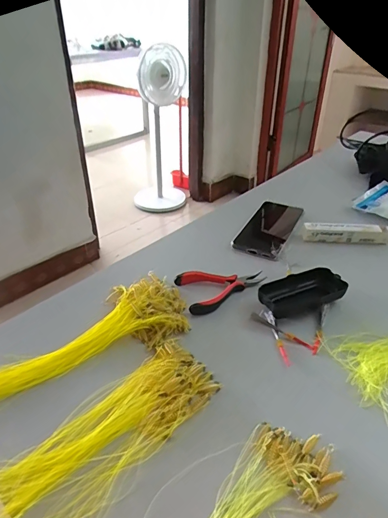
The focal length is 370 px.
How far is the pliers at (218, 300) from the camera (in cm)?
49.3
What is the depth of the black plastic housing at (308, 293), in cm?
47.2
